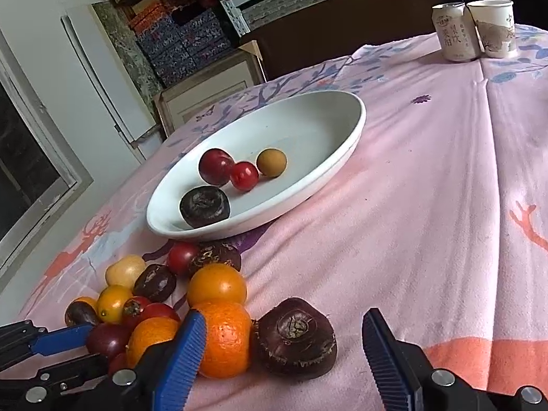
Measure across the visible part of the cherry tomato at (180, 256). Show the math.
Actual span ≈ 2.8 cm
Endpoints: (172, 272), (188, 242)
Span in the image = √((188 − 172)² + (272 − 242)²) = 34 px
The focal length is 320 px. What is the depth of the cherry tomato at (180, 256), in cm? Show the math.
Depth = focal length × actual span / span in the image = 320 × 2.8 / 34 = 26.4 cm
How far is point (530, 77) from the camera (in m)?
0.259
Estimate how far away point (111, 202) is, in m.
0.537
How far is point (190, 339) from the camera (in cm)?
10.3
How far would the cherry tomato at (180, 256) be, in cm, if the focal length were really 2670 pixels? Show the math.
Depth = focal length × actual span / span in the image = 2670 × 2.8 / 34 = 219.9 cm
